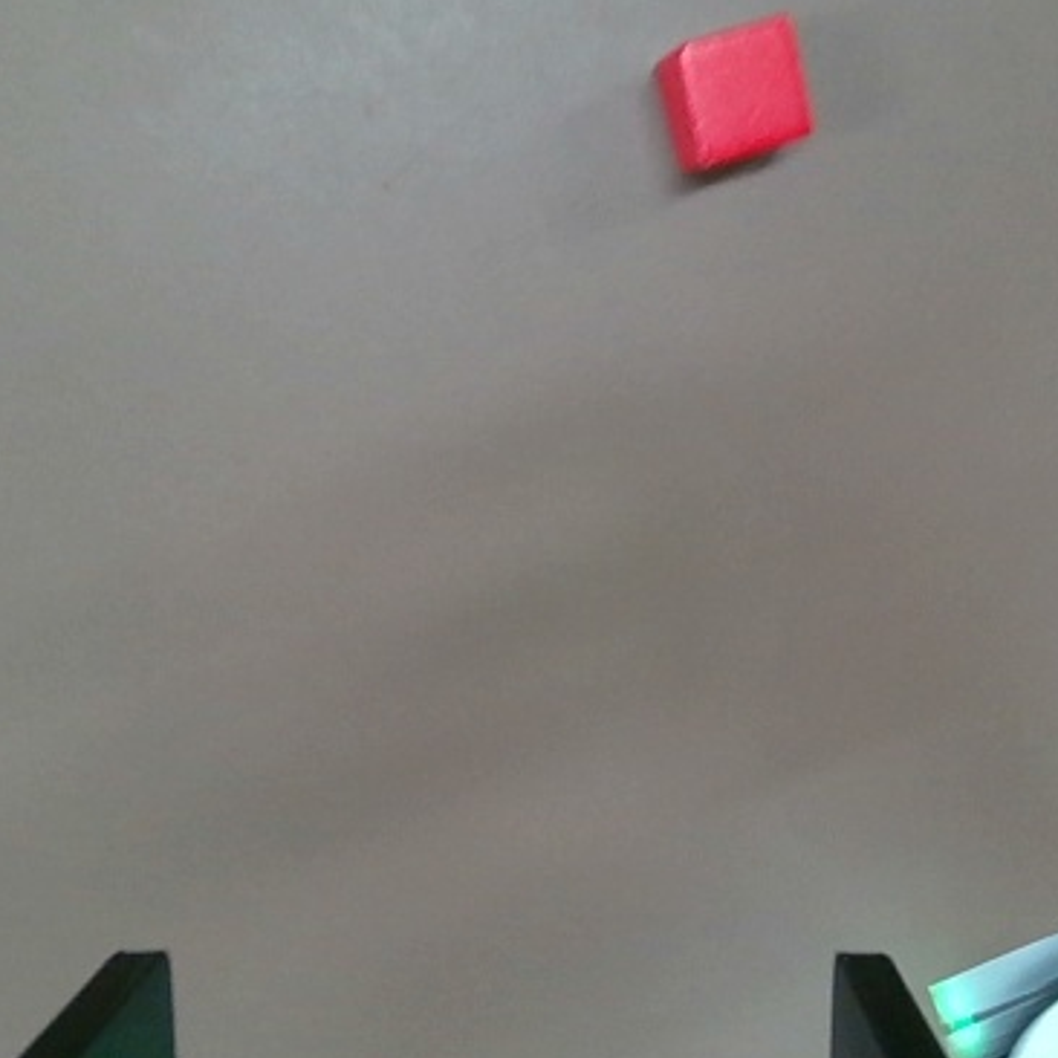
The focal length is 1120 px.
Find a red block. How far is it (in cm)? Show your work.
Pixel: (735, 102)
Opposite edges: (718, 31), (753, 154)
Size in pixels = sqrt((753 - 718)**2 + (154 - 31)**2) = 128 px
Real size ~ 5.0 cm
Depth = focal length * real size / size in pixels = 1120 * 5.0 / 128 = 43.8 cm
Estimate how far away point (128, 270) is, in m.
0.50
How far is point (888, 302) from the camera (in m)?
0.54
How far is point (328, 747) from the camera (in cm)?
57.2
